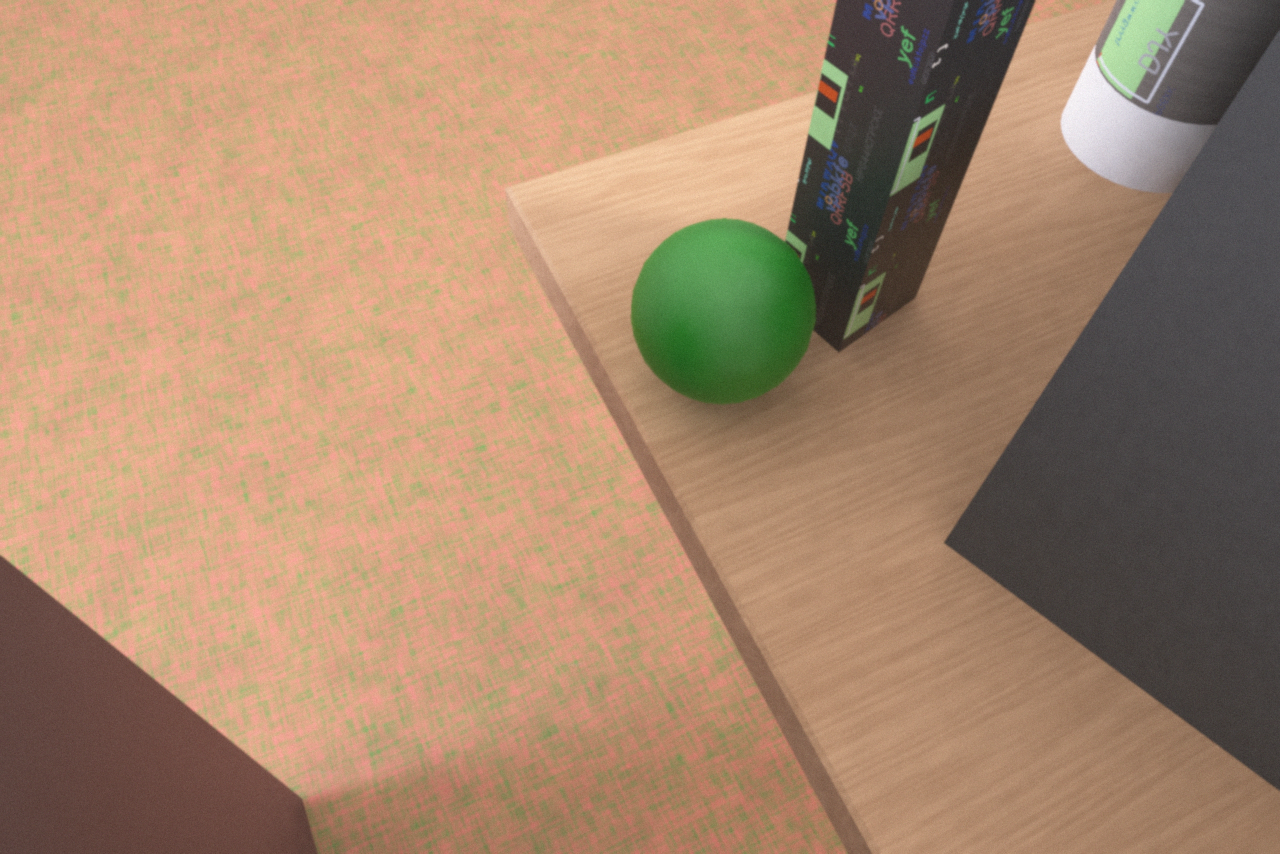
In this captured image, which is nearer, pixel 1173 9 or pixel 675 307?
pixel 675 307

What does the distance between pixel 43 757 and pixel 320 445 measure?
78.9 centimetres

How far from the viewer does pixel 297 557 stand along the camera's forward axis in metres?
1.165

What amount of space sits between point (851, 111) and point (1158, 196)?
218 mm

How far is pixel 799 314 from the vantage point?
1.147 feet

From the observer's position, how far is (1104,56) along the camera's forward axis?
440mm

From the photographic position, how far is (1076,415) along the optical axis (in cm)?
27.6

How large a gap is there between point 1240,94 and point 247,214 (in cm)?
145.7

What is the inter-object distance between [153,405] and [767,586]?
1.141 m

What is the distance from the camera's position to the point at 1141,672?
0.329 meters

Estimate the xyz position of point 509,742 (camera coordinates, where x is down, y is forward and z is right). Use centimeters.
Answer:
(33.6, 105.8, -13.9)

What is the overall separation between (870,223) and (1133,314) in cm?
12.1

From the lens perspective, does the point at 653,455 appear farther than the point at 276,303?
No

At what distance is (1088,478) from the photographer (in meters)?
0.288

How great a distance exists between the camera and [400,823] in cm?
101.2

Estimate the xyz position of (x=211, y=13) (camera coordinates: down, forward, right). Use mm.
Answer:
(-706, 1694, -731)

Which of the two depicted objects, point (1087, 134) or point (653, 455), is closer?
point (653, 455)

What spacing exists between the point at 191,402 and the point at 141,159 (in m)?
0.474

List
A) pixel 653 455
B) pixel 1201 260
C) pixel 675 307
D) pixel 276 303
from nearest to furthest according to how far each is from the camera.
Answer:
pixel 1201 260
pixel 675 307
pixel 653 455
pixel 276 303

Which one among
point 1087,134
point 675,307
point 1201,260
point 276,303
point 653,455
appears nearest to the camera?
point 1201,260

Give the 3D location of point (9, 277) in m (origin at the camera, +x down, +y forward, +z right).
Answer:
(-0.208, 1.378, -0.875)

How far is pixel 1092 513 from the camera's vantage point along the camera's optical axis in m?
0.297

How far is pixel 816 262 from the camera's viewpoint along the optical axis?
1.261 feet
